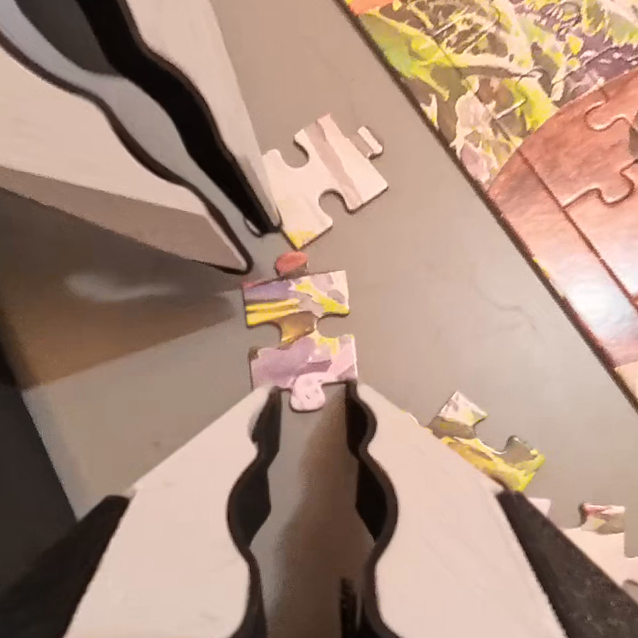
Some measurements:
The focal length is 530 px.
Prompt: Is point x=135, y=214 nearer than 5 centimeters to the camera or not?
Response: No.

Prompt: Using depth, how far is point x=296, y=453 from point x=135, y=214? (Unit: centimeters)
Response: Approx. 7.3 centimeters.

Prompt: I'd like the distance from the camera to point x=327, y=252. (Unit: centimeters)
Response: Approx. 17.1 centimeters.

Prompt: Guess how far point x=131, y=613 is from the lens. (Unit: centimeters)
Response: Approx. 6.5 centimeters.

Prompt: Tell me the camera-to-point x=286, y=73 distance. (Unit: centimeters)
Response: Approx. 19.2 centimeters.

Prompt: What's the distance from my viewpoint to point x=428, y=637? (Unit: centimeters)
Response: Approx. 6.1 centimeters.

